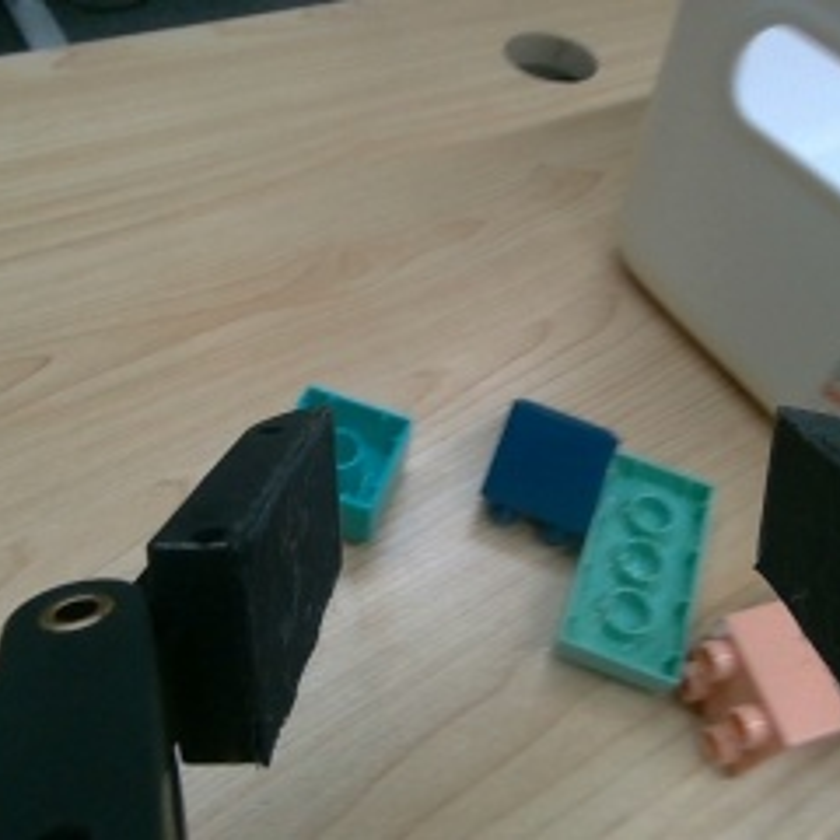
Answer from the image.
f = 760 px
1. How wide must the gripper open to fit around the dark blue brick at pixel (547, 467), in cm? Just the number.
3.0
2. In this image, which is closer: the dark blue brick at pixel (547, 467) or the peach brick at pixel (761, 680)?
peach brick
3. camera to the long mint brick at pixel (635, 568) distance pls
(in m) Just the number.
0.212
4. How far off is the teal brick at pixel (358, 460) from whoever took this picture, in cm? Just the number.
20.4
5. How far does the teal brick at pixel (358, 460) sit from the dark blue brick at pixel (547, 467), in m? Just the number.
0.052
